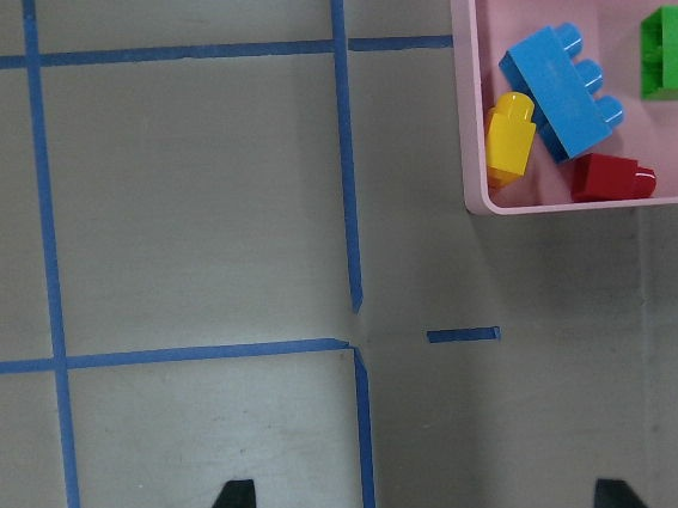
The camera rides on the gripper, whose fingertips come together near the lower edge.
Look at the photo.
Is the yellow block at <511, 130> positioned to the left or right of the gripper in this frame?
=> right
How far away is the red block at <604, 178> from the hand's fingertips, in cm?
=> 33.7
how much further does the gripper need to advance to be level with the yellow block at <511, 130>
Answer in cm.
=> 26.5
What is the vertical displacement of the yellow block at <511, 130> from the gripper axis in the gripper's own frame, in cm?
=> 14.5 up
